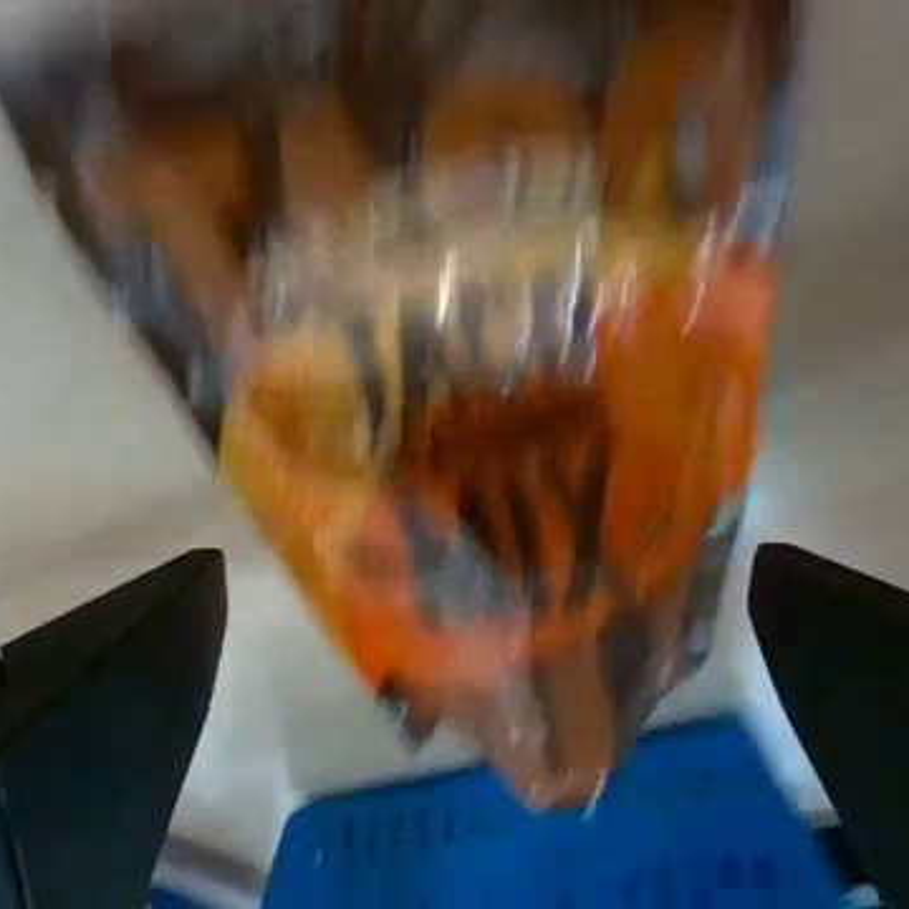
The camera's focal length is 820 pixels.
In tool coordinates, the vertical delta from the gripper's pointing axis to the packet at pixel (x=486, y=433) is 2 cm up.
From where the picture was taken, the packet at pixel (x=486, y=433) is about 10 cm away.
